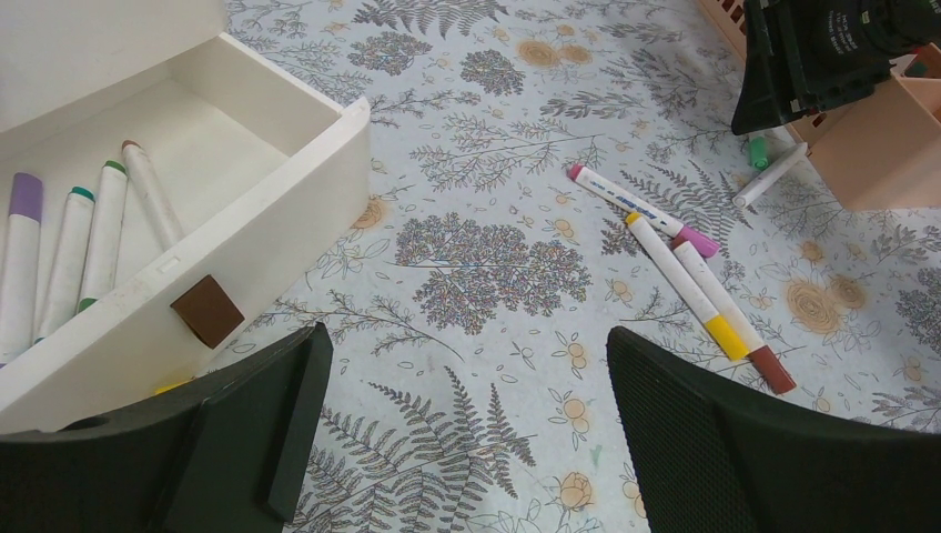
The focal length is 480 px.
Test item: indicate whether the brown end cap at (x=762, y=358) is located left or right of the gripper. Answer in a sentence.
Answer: The brown end cap at (x=762, y=358) is positioned to the gripper's right.
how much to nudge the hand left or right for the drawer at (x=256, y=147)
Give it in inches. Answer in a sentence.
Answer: The arm's lateral step to align the jaws with the drawer at (x=256, y=147) is 5.6 in left.
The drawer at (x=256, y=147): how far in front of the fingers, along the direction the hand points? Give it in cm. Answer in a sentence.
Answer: In the gripper's forward direction, the gap from the tips to the drawer at (x=256, y=147) measures 18.5 cm.
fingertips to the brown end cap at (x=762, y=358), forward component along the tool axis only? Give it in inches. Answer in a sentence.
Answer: Looking down the gripper's axis, the fingertips are behind the brown end cap at (x=762, y=358) by 2.9 in.
